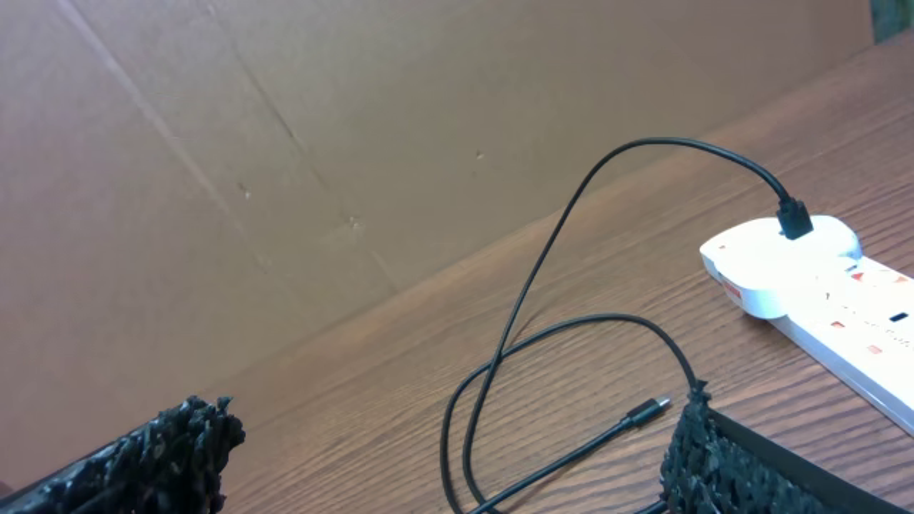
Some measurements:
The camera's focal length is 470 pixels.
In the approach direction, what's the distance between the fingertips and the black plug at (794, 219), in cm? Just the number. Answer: 18
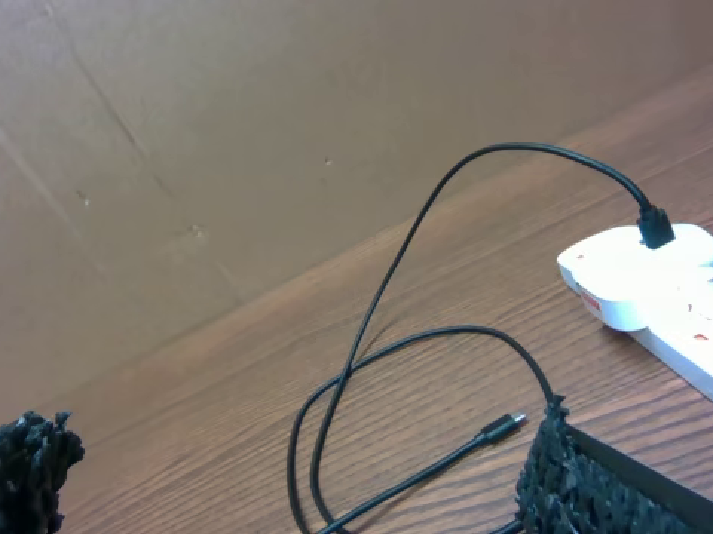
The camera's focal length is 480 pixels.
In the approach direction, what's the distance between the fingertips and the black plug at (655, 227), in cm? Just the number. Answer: 18
